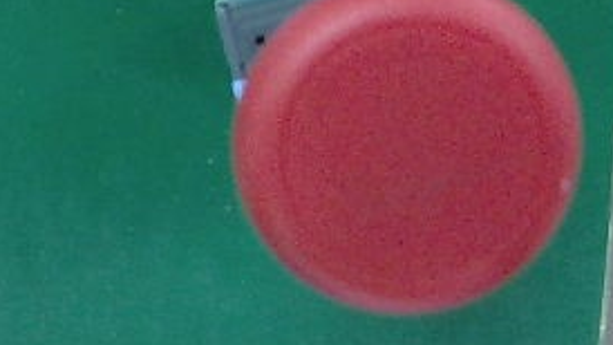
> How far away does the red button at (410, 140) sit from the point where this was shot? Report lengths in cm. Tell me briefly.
From the viewpoint of this photo, the red button at (410, 140) is 13.7 cm away.
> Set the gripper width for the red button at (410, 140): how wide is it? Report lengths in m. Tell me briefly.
The red button at (410, 140) has a width of 0.047 m.
